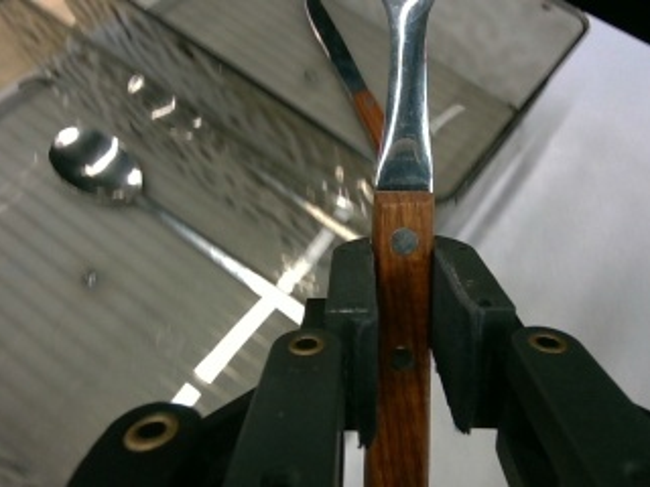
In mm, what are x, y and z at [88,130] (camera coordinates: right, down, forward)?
(-131, -63, 258)

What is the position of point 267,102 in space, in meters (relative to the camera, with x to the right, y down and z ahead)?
(-0.025, -0.063, 0.199)

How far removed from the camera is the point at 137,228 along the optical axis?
0.247 m

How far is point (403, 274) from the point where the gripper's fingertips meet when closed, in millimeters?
22

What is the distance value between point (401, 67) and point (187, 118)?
0.705 ft

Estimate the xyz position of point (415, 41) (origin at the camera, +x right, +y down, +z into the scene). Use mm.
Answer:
(18, -41, 87)

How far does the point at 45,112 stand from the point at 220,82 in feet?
0.438

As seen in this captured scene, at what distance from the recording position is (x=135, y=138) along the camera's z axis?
10.70 inches

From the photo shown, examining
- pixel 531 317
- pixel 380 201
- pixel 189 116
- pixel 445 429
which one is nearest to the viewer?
pixel 380 201

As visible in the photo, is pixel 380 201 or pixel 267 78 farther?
pixel 267 78

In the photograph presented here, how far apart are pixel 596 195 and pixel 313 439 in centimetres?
28.4

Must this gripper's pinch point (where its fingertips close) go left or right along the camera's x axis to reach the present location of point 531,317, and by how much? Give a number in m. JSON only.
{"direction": "right", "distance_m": 0.094}

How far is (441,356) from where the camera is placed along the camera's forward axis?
0.084 meters

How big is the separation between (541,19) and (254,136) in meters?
0.175

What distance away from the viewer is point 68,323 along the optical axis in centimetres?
22.5

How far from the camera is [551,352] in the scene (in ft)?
0.205

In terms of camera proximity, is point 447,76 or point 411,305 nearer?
point 411,305

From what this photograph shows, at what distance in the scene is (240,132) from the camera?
0.807 ft

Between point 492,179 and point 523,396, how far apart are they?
23.2 cm

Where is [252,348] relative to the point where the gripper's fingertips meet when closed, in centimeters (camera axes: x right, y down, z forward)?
(-5.5, 4.4, 11.0)

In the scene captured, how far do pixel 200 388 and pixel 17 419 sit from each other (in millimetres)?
78

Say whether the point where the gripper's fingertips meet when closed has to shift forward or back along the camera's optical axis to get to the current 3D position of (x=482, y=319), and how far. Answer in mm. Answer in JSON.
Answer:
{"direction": "back", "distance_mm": 44}

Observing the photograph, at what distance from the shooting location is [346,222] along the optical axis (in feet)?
0.827

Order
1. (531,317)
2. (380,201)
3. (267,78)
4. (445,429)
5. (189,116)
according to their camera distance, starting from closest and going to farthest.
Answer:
(380,201) < (445,429) < (531,317) < (189,116) < (267,78)

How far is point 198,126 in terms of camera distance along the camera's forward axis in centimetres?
27.0

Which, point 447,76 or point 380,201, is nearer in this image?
point 380,201

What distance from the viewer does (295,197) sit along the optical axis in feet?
0.844
